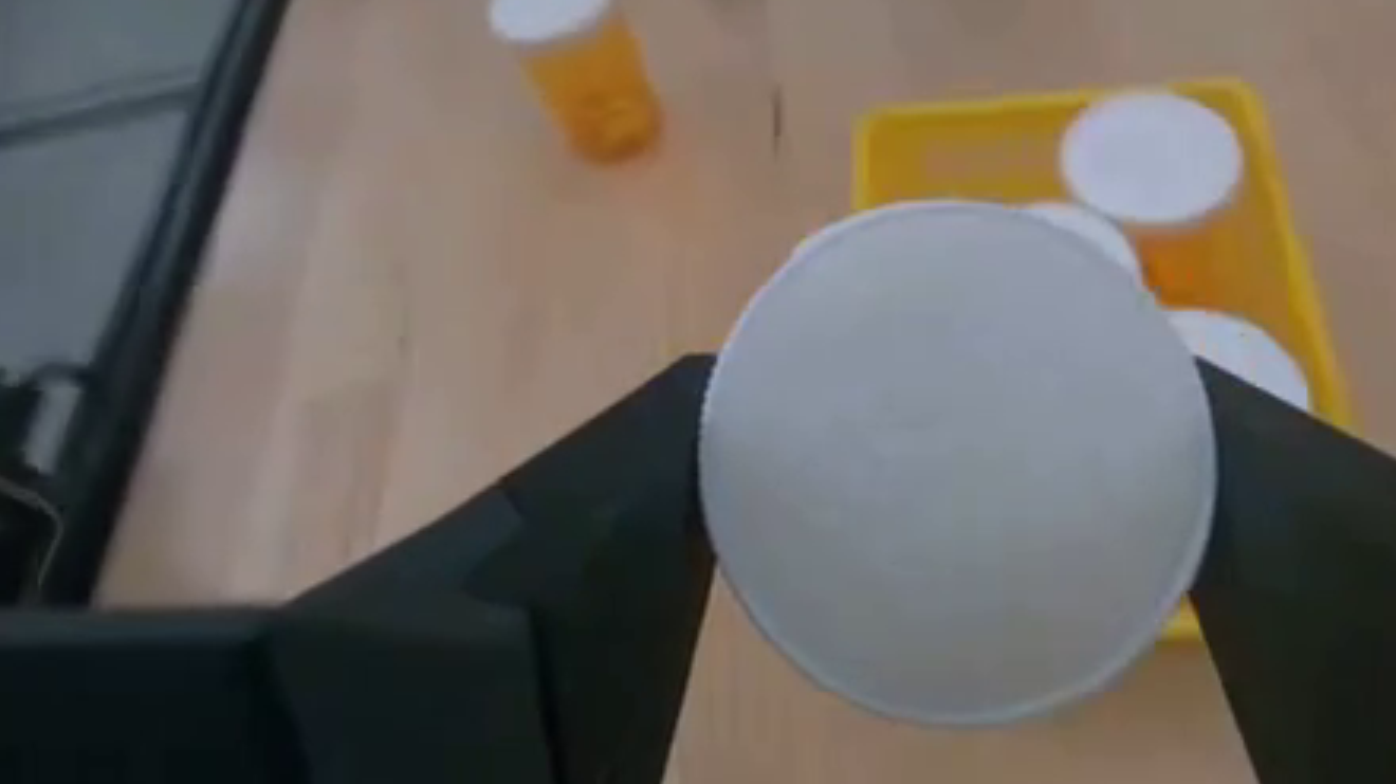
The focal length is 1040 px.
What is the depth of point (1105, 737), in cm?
24.6
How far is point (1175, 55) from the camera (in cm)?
37.7
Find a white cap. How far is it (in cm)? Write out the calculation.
Position in the image: (953, 455)
Endpoints: (742, 311), (1184, 593)
Size in the image = √((1184 - 742)² + (593 - 311)²) = 524 px
Real size ≈ 4.6 cm
Depth = focal length × real size / size in the image = 1040 × 4.6 / 524 = 9.1 cm
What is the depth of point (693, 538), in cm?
8.9
